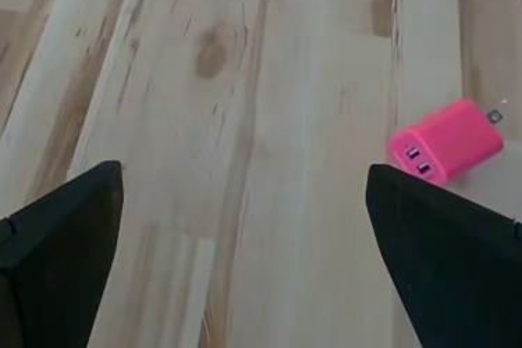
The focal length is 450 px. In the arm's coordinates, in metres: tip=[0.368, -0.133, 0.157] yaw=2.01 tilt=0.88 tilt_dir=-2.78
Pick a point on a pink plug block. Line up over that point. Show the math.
Pink plug block: at (447, 141)
Spot straight below the gripper: (199, 286)
Gap right in the image ≈ 0.121 m
Gap up in the image ≈ 0.063 m
Image right, in the arm's axes = (cos(yaw), sin(yaw)) = (cos(2.01), sin(2.01)) = (-0.425, 0.905)
Image up, in the arm's axes = (-sin(yaw), cos(yaw)) = (-0.905, -0.425)
Move = gap right * image right + gap up * image up = 0.121 * (-0.425, 0.905) + 0.063 * (-0.905, -0.425) = (-0.108, 0.083) m
Target = tip + move = (0.368, -0.133) + (-0.108, 0.083) = (0.260, -0.050) m
Distance to move = sqrt((-0.108)^2 + 0.083^2) = 0.136 m
Lined up before moving (within 0.02 m)? 0.136 >= 0.02, so no
